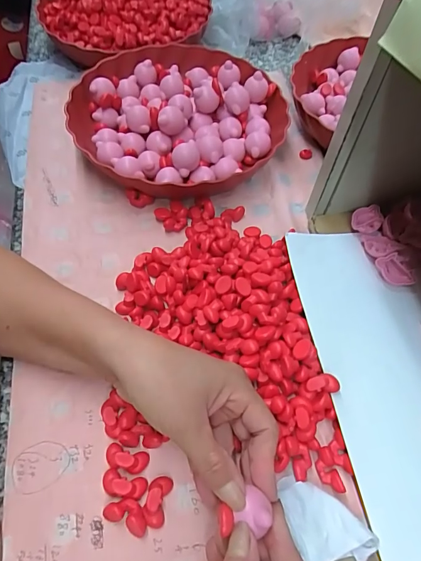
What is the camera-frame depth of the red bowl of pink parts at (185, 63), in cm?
44.5
